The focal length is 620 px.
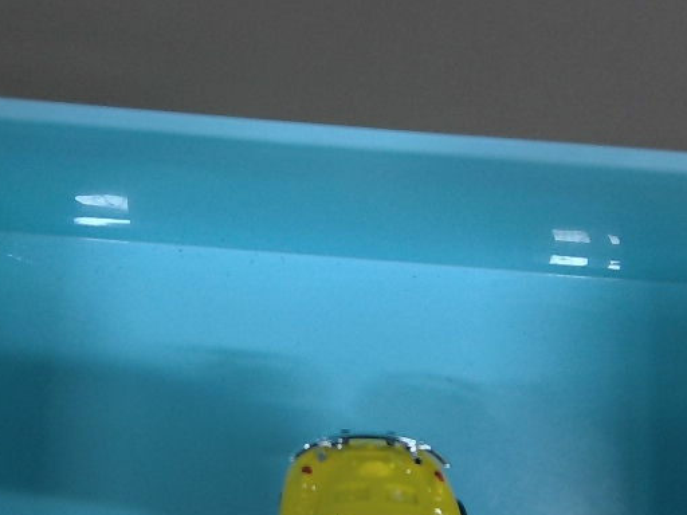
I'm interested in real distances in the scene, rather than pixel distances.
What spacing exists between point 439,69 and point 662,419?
14.9 centimetres

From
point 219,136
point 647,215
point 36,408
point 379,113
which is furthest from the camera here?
point 379,113

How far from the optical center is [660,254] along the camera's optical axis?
20.4 cm

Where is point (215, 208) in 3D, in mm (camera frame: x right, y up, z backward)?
(-38, 15, -184)

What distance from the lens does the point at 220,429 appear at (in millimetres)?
208

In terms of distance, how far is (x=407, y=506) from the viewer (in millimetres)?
140

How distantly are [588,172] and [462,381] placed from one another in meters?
0.093

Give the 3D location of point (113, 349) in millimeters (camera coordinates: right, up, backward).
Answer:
(-80, -32, -211)

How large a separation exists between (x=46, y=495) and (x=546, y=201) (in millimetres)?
184

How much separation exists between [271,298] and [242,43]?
9.7 centimetres

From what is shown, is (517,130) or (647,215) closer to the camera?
(647,215)

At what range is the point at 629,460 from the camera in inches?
8.50

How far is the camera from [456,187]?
0.161 m

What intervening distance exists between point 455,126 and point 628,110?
67 mm

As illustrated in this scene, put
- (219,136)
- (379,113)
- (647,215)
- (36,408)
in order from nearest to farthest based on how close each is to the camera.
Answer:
(219,136) → (647,215) → (36,408) → (379,113)

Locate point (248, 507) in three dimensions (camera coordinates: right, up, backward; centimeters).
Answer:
(-3.2, -8.4, -20.4)

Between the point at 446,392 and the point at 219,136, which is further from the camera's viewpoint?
the point at 446,392

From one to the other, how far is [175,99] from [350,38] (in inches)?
2.76

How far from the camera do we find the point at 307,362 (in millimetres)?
214

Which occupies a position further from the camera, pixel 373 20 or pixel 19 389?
pixel 373 20

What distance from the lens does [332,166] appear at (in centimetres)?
15.2

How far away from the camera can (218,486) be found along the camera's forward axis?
205 millimetres

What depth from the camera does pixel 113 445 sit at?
8.07 inches
